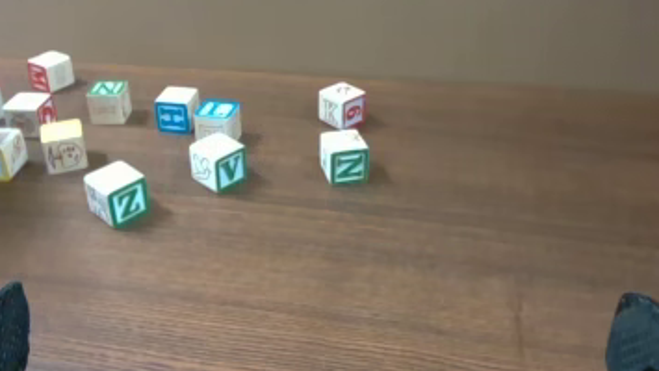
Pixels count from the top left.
Measured from the fingertips, the pale cube at [116, 184] is 340 mm away.
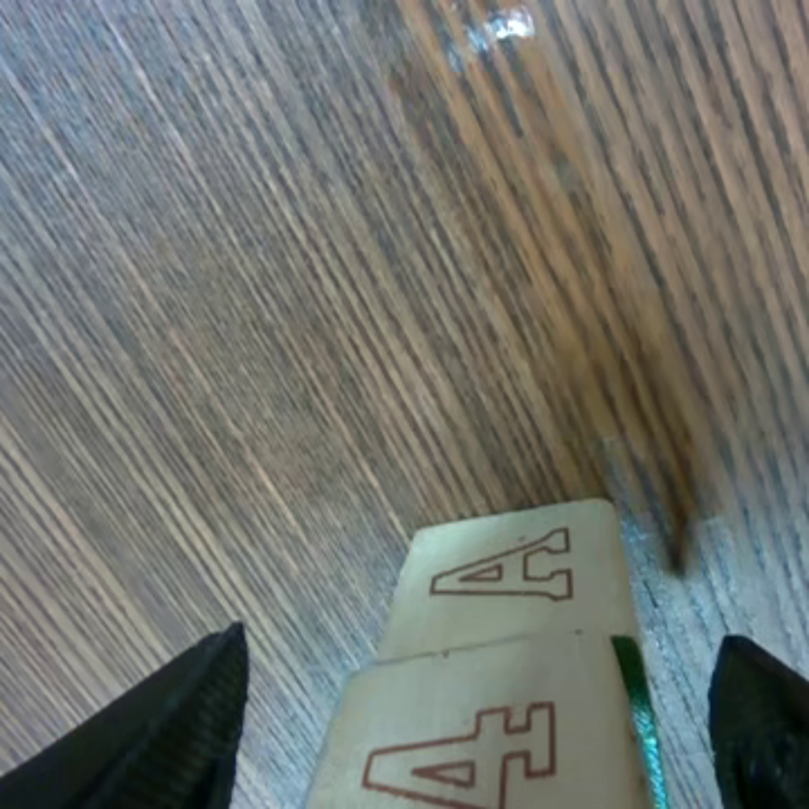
Measured from the fingertips, the top block at [513, 574] is 15 mm away.
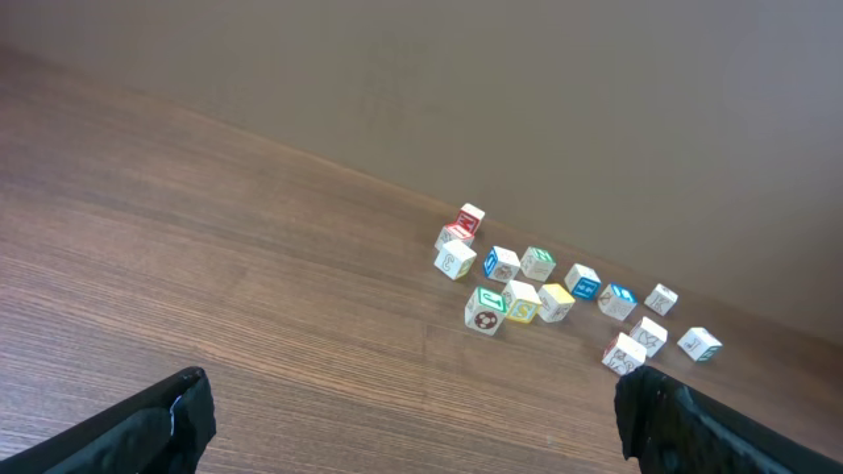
Measured from the fingertips, the pale cube at [455, 258] is 371 mm away.
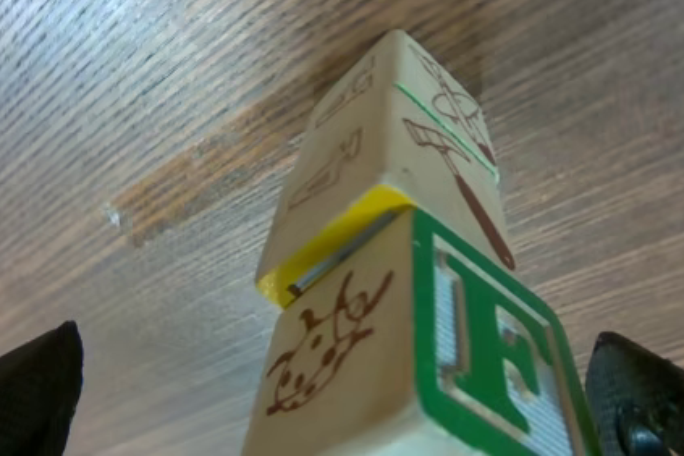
Measured from the fingertips, the top block at [395, 149] is 42 mm away.
